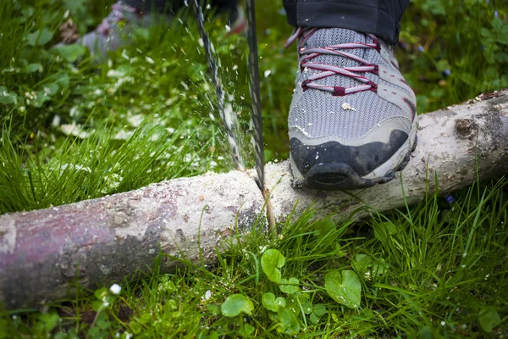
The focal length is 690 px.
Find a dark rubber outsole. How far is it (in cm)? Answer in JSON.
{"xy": [346, 176], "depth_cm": 58.1}
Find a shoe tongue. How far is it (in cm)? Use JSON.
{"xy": [334, 59], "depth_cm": 65.4}
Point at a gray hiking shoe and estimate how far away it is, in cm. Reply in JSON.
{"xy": [349, 111], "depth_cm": 61.5}
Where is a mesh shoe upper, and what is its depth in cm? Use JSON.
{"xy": [346, 107], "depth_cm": 61.6}
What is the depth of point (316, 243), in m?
0.613
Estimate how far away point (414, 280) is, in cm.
60.4
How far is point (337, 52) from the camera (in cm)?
65.3
